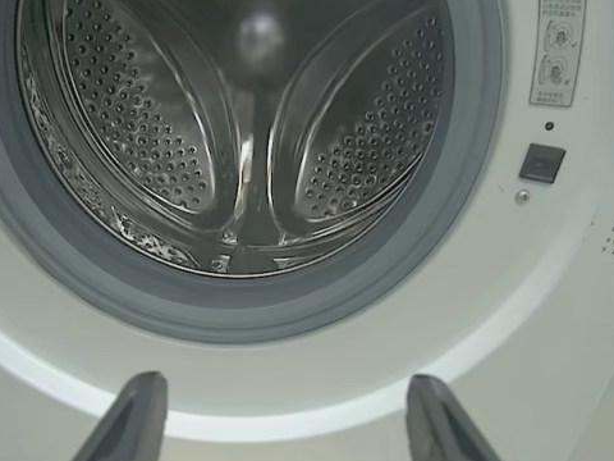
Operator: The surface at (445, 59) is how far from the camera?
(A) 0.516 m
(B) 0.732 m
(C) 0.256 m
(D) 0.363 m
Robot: (D)
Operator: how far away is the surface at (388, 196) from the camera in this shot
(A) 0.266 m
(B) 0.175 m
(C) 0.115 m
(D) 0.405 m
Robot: (D)
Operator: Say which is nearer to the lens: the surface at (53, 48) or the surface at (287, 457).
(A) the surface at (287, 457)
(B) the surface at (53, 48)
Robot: (B)
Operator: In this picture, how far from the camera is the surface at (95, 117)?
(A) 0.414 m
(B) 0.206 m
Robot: (A)
